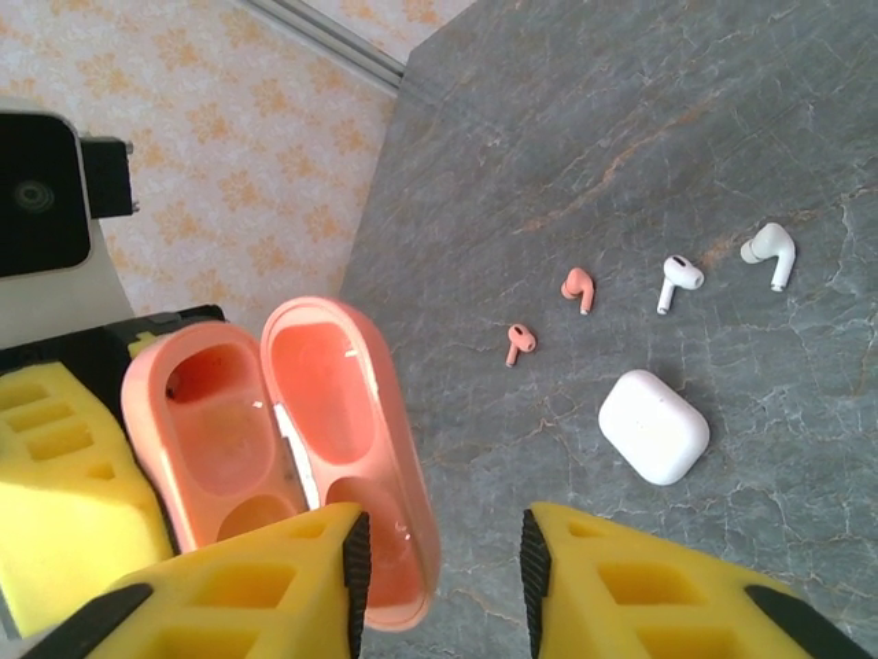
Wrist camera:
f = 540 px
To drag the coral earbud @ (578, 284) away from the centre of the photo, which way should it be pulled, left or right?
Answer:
right
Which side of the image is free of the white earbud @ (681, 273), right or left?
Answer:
left
